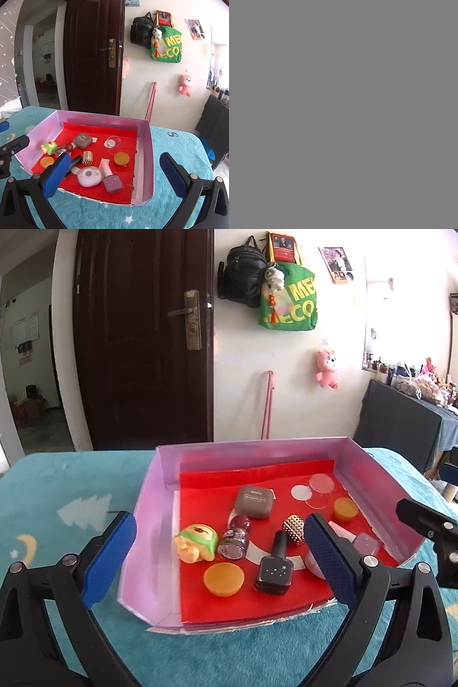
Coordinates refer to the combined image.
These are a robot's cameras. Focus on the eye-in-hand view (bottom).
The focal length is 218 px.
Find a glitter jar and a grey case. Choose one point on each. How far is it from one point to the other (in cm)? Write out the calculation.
Glitter jar: pixel (235, 539), depth ~ 20.4 cm
Grey case: pixel (255, 501), depth ~ 26.0 cm
Gap across the image ~ 3.8 cm
Depth gap = 26.0 - 20.4 = 5.6 cm
Distance = sqrt(gap across the image**2 + depth gap**2) = sqrt(3.8**2 + 5.6**2) = 6.8 cm
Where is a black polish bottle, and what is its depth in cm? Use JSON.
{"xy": [275, 564], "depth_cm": 17.9}
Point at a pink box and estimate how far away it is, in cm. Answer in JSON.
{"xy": [147, 511], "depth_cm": 20.7}
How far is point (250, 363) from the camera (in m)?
1.116
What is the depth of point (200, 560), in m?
0.197
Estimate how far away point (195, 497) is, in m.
0.291
